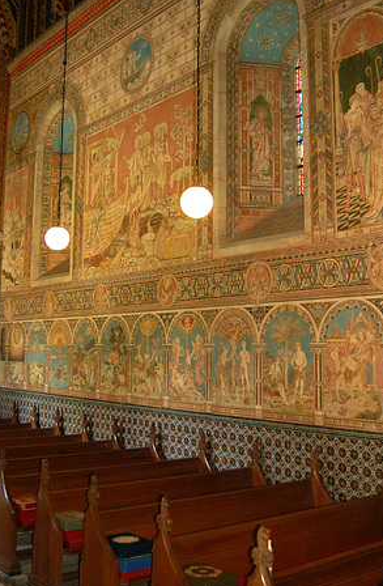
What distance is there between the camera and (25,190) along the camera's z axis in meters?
14.9

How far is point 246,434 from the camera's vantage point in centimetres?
853

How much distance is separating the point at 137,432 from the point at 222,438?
6.85 ft

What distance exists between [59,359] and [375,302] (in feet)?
24.8

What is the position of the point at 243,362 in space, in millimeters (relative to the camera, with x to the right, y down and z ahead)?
(704, 936, 8676)

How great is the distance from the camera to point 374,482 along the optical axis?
6911 mm

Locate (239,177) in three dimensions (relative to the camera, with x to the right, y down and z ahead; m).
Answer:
(0.72, -1.73, 9.50)

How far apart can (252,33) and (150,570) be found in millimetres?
7595

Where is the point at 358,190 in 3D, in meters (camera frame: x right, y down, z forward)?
(1.95, -1.20, 7.39)

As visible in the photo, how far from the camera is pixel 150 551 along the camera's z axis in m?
5.60

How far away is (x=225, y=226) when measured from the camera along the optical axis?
9280 millimetres

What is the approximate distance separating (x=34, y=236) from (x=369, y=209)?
29.9 ft

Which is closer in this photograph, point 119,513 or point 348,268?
point 119,513

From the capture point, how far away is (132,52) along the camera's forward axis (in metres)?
11.4

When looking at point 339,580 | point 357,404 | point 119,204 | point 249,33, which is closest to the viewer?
point 339,580

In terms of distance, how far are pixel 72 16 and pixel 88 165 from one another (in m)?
3.34

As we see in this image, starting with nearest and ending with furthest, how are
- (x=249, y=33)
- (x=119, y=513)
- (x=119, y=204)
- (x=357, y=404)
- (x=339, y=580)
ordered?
1. (x=339, y=580)
2. (x=119, y=513)
3. (x=357, y=404)
4. (x=249, y=33)
5. (x=119, y=204)

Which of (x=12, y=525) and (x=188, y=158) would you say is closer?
(x=12, y=525)

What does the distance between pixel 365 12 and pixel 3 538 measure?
7.39 meters

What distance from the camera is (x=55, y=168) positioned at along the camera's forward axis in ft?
47.9

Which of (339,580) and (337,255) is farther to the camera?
(337,255)

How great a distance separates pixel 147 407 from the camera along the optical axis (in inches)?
409

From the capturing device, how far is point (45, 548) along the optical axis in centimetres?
655
